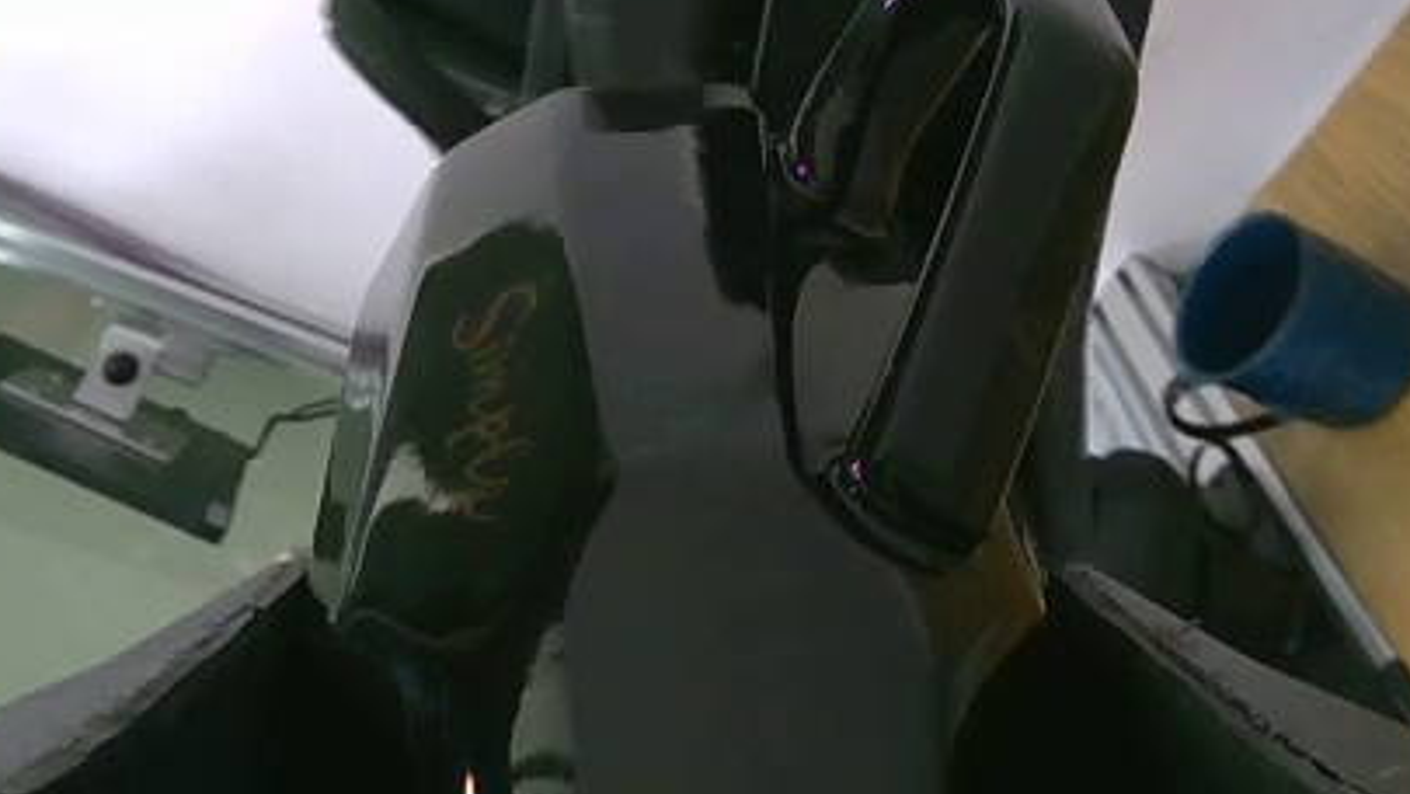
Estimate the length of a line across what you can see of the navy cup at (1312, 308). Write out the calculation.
Physical size ~ 8.1 cm
Opposite edges: (1264, 405), (1342, 250)
Apparent size = sqrt((1342 - 1264)**2 + (405 - 250)**2) = 174 px
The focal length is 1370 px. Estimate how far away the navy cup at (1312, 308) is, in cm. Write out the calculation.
Distance = focal length * physical size / apparent size = 1370 * 8.1 / 174 = 63.8 cm
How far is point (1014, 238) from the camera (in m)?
0.115
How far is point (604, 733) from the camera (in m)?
0.105
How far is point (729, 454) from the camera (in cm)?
11.5
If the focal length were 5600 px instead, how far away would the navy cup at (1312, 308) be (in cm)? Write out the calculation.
Distance = focal length * physical size / apparent size = 5600 * 8.1 / 174 = 260.7 cm
